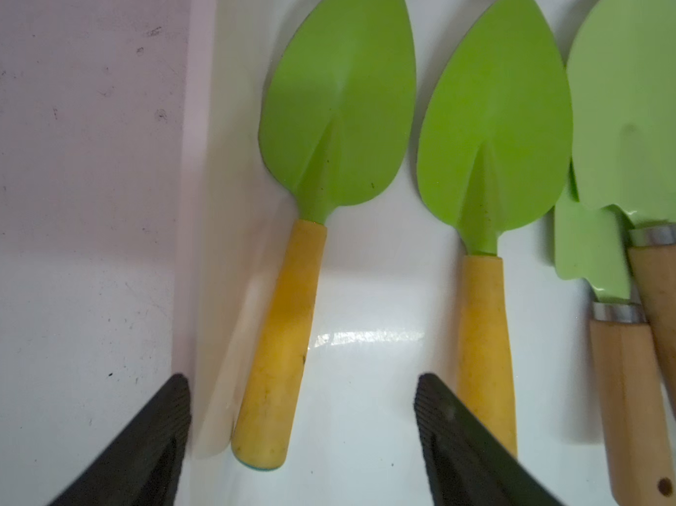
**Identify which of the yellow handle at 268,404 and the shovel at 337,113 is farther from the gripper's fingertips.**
shovel

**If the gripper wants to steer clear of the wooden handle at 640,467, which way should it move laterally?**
left

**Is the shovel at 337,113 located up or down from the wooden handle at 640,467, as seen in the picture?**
up

